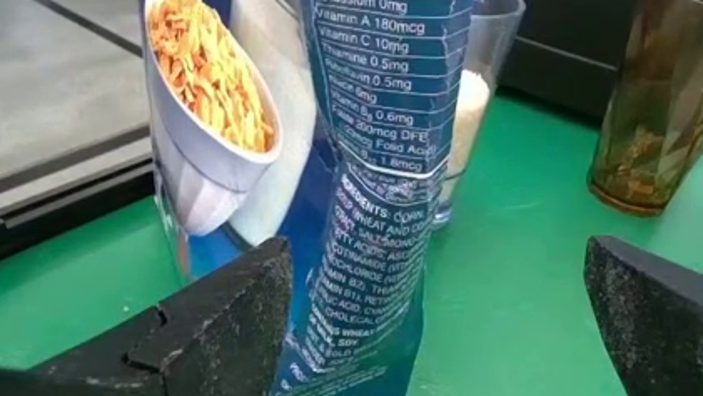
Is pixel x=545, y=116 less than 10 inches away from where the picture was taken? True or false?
False
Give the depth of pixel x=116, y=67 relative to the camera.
~2858 millimetres
